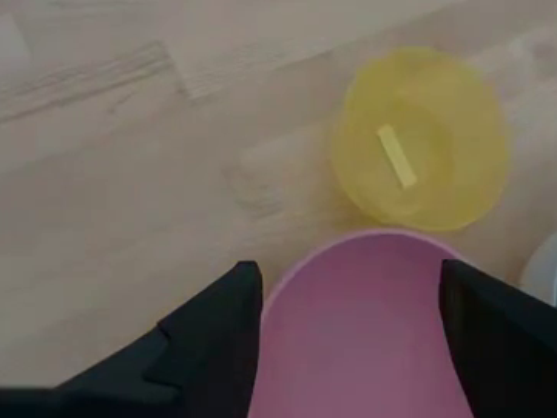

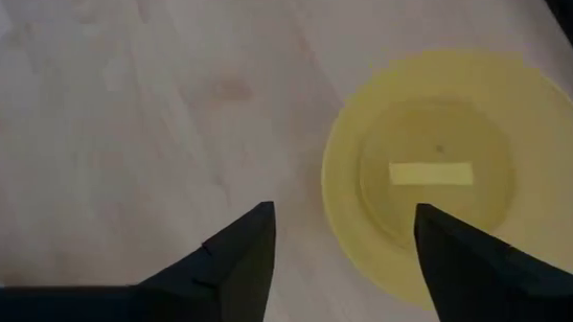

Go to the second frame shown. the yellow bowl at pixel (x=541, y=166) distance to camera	18.0 centimetres
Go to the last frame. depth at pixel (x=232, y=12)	21.3 centimetres
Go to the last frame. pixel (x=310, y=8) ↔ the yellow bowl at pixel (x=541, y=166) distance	16.2 centimetres
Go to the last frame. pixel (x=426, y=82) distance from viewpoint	19.1 centimetres
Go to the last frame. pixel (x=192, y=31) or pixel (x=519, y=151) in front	Pixel (x=519, y=151)
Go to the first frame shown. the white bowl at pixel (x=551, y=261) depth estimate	31.2 centimetres
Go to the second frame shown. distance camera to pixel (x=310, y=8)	20.5 centimetres
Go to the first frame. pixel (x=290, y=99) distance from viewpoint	33.2 centimetres
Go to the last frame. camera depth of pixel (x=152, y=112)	22.2 centimetres
